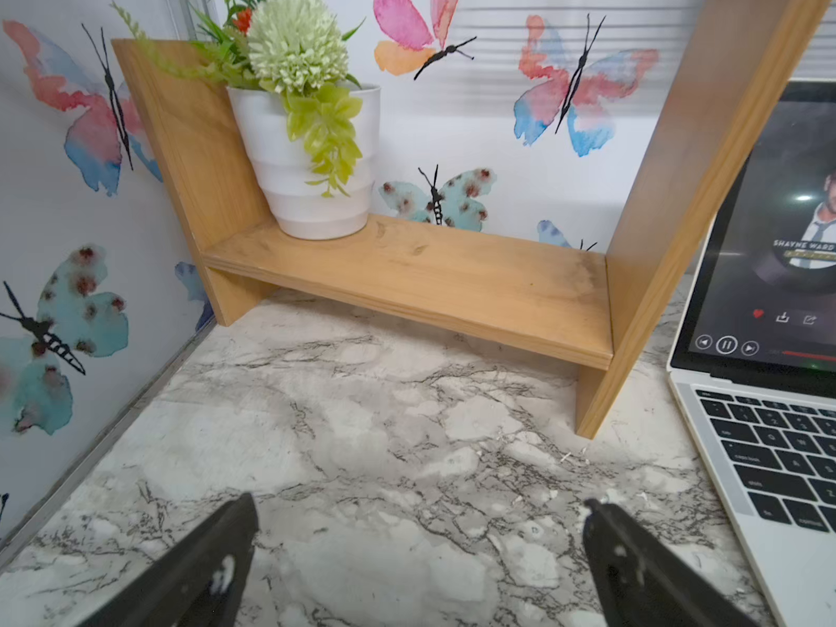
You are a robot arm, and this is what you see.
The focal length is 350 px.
Operator: Robot, is the laptop under 26 centimeters from your finger tips?
A. Yes
B. No
Robot: B
